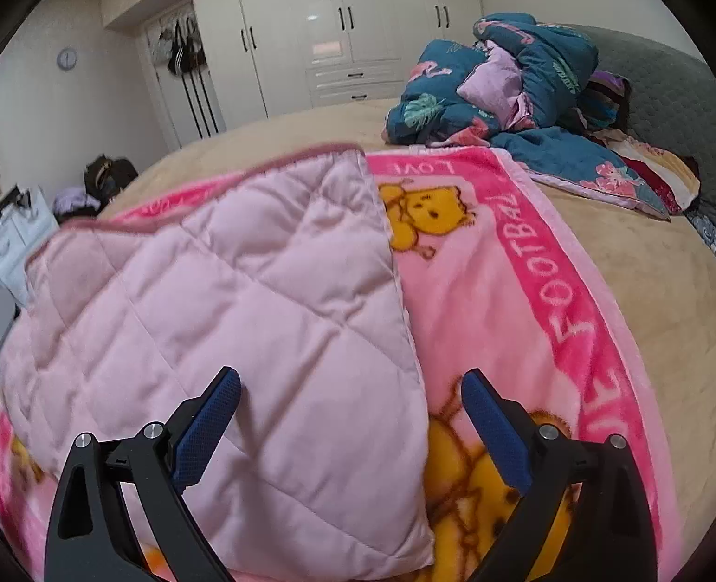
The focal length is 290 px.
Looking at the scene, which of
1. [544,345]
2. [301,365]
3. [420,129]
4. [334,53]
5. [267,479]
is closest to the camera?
[267,479]

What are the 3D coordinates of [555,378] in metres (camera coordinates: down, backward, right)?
(0.071, -0.185, 0.163)

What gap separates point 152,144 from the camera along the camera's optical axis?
220.1 centimetres

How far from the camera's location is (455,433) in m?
0.171

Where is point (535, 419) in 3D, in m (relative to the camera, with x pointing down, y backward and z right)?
(0.094, -0.165, 0.132)

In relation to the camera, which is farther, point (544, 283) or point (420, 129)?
point (420, 129)

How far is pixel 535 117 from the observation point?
0.527 meters

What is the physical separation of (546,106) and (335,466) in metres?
0.843

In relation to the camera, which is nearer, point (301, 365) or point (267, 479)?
point (267, 479)

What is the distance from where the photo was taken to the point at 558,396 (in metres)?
0.172

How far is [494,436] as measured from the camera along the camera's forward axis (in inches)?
3.15

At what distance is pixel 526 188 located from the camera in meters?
0.402

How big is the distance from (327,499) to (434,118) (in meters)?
0.711

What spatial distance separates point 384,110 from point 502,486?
50.24 inches

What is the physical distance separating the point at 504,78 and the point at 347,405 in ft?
2.759

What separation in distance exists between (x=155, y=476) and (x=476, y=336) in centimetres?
23.7

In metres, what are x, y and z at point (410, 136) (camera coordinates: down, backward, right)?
(-0.372, -0.606, 0.128)

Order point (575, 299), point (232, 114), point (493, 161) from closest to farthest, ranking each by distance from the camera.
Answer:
point (575, 299) < point (493, 161) < point (232, 114)

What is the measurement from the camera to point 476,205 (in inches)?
14.64

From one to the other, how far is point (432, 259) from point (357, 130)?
705 mm

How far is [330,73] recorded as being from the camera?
1828 mm

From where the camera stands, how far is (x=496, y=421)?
81 millimetres

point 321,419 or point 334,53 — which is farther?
point 334,53
